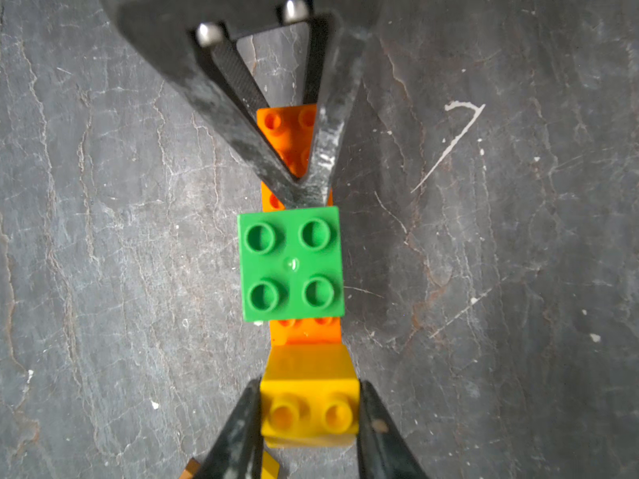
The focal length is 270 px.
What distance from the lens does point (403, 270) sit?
176 mm

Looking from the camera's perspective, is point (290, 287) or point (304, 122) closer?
point (290, 287)

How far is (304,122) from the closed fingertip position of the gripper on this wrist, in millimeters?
100

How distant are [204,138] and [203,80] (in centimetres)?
11.6

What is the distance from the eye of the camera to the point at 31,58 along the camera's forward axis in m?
0.181

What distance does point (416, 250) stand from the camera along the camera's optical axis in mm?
176

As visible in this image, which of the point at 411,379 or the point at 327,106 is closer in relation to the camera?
the point at 327,106

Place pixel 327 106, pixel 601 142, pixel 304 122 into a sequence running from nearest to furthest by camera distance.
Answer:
pixel 327 106
pixel 304 122
pixel 601 142

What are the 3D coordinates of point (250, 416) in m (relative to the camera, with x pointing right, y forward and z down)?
(-0.019, 0.073, 0.045)

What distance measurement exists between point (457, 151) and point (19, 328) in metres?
0.317

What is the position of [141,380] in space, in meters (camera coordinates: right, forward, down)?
(-0.120, 0.179, 0.089)

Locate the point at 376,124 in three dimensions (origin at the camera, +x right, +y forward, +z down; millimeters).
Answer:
(37, 177, -70)

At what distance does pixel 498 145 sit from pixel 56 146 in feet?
0.971

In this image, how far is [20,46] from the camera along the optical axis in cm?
18.2

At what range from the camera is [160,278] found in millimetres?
179

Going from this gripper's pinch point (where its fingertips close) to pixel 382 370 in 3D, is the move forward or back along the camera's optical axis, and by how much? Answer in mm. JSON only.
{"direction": "forward", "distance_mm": 81}

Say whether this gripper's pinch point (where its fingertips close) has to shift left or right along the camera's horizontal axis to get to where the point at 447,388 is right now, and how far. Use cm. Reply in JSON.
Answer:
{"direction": "right", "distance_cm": 8.4}

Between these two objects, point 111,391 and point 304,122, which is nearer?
point 304,122

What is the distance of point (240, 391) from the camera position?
0.582 feet

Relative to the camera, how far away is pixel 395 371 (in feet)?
0.577

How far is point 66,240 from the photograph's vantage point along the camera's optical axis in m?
0.180

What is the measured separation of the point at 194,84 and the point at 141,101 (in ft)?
0.471

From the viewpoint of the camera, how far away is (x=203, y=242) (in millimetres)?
179

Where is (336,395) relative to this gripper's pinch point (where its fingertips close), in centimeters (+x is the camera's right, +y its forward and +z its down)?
(0.6, -1.6, -0.8)

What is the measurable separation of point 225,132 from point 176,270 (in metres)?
0.127

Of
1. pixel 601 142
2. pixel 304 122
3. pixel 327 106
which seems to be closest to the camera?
pixel 327 106

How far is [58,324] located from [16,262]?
0.050m
